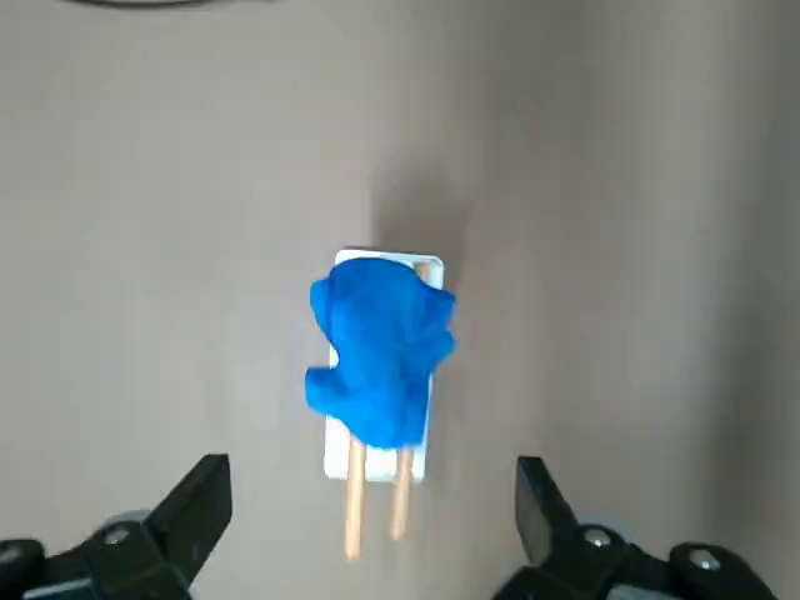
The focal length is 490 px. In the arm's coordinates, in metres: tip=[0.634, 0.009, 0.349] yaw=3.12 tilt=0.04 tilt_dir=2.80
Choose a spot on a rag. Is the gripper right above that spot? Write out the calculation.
Rag: pixel (379, 344)
Going straight down, the gripper lands at: (385, 347)
Error right in the image ≈ -0.004 m
Error up in the image ≈ 0.003 m
Image right, in the arm's axes = (cos(yaw), sin(yaw)) = (cos(3.12), sin(3.12)) = (-1.000, 0.022)
Image up, in the arm's axes = (-sin(yaw), cos(yaw)) = (-0.022, -1.000)
Move = error right * image right + error up * image up = -0.004 * (-1.000, 0.022) + 0.003 * (-0.022, -1.000) = (0.004, -0.003) m
Goal = tip + move = (0.634, 0.009) + (0.004, -0.003) = (0.638, 0.006) m
Length of the move = sqrt(0.004^2 + (-0.003)^2) = 0.005 m
Lined up (within 0.02 m)? 0.005 < 0.02, so yes
